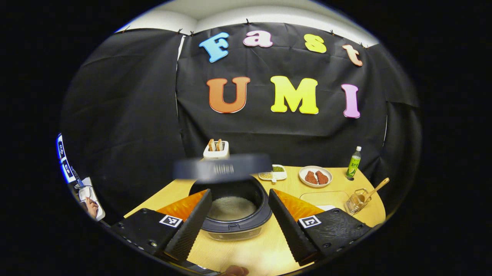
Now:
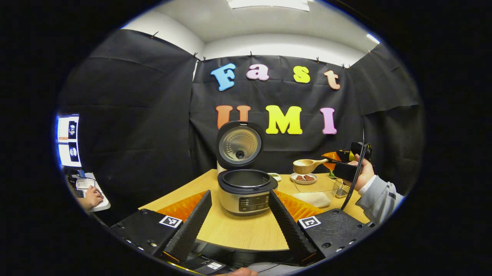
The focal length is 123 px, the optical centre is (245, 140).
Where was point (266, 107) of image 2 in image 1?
[271, 78]
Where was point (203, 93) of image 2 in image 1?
[191, 68]
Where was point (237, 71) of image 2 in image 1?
[231, 40]
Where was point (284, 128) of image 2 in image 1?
[295, 106]
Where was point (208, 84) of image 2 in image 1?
[197, 57]
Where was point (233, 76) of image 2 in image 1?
[226, 45]
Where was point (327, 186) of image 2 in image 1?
[343, 191]
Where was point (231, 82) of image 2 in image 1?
[224, 51]
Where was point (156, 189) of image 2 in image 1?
[149, 183]
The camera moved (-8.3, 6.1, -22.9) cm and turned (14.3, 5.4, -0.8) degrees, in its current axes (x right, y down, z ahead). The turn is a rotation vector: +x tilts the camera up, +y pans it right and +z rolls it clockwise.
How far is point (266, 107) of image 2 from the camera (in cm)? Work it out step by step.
Match in image 1: (271, 78)
Lens distortion: too large to triangulate
Estimated depth ~ 103.3 cm
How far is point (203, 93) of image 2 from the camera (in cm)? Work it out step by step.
Match in image 1: (191, 68)
Lens distortion: too large to triangulate
Estimated depth ~ 106.5 cm
